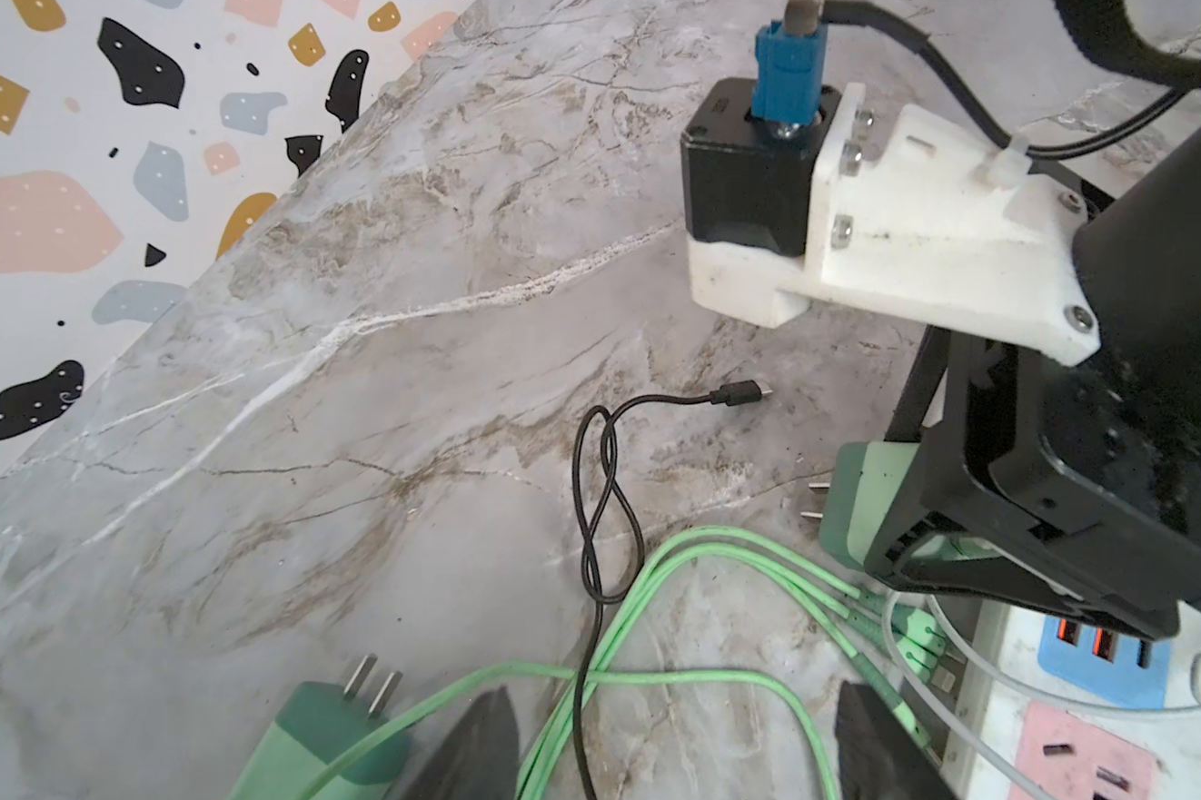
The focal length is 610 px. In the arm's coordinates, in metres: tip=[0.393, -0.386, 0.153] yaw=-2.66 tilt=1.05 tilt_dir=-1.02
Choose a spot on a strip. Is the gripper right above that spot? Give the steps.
Strip: at (1139, 767)
Spot straight below the gripper: (733, 759)
Offset right in the picture ≈ 0.116 m
Offset up in the picture ≈ -0.005 m
Picture right, in the arm's axes = (cos(yaw), sin(yaw)) = (cos(-2.66), sin(-2.66)) = (-0.886, -0.463)
Picture up, in the arm's axes = (-sin(yaw), cos(yaw)) = (0.463, -0.886)
Move = offset right * picture right + offset up * picture up = 0.116 * (-0.886, -0.463) + (-0.005) * (0.463, -0.886) = (-0.105, -0.049) m
Target = tip + move = (0.393, -0.386) + (-0.105, -0.049) = (0.288, -0.435) m
Distance to move = sqrt((-0.105)^2 + (-0.049)^2) = 0.116 m
Lined up (within 0.02 m)? 0.116 >= 0.02, so no
